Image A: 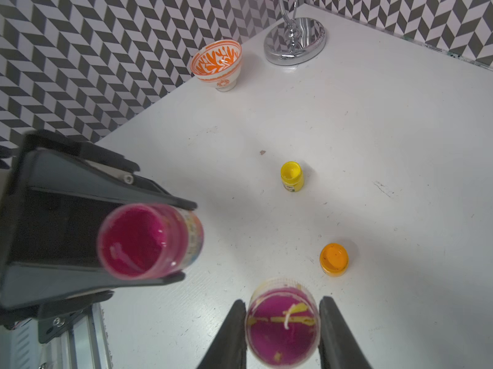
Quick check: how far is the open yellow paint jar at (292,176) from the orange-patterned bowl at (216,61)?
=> Just about 33.8 centimetres.
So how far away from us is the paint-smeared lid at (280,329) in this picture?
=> Around 8.6 centimetres.
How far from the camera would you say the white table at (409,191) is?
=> That's 26.5 centimetres.
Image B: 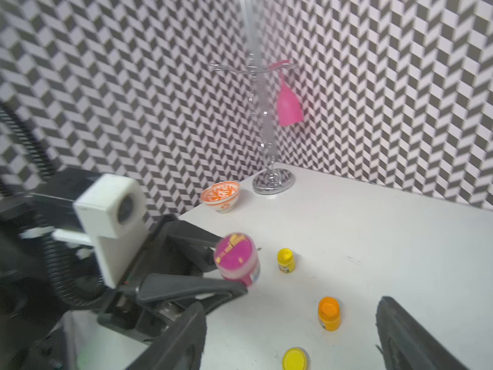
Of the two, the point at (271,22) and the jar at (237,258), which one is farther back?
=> It would be the point at (271,22).
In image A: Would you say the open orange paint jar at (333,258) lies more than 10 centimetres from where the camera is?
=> yep
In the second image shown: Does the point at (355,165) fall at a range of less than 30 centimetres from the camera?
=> nope
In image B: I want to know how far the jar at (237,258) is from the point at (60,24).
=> Just about 61.5 centimetres.
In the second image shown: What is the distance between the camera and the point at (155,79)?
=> Depth: 61.5 centimetres.
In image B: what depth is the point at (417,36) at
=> 38.0 centimetres or so.
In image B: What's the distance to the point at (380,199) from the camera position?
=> Depth: 52.4 centimetres.
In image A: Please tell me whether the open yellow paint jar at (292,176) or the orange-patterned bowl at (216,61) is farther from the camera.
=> It's the orange-patterned bowl.
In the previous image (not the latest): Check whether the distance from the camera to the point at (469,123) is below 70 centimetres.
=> yep
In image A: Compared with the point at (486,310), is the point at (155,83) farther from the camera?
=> yep
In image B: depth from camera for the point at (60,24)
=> I'd say 50.3 centimetres.
